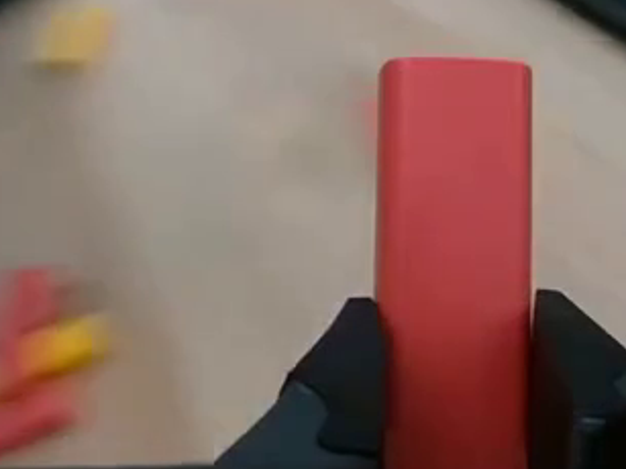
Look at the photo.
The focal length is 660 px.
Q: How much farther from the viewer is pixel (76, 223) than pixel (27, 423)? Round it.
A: 9 centimeters
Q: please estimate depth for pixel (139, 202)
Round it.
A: 42 centimeters
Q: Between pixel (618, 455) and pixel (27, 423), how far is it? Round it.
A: 34 centimeters
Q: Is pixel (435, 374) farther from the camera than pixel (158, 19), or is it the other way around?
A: pixel (158, 19)
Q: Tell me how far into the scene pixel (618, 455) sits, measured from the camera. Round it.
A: 5 centimeters
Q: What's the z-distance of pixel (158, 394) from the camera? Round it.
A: 34 centimeters
